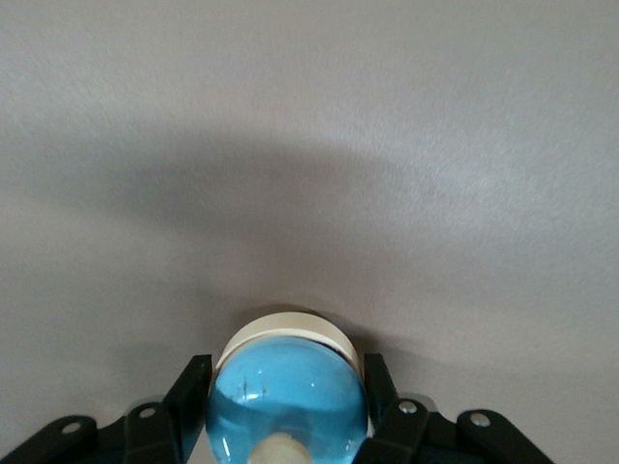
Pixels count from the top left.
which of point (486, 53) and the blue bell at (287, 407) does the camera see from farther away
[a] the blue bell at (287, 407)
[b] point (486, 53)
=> [b] point (486, 53)
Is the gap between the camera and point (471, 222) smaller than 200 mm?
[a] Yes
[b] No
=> [a] Yes
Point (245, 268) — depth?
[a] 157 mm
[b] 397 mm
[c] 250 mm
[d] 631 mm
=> [a] 157 mm
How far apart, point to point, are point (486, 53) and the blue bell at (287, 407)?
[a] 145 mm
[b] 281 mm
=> [a] 145 mm
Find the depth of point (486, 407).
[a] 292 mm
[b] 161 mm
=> [b] 161 mm
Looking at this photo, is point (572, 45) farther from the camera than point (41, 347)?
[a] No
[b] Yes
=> [a] No
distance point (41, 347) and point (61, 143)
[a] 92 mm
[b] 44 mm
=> [a] 92 mm
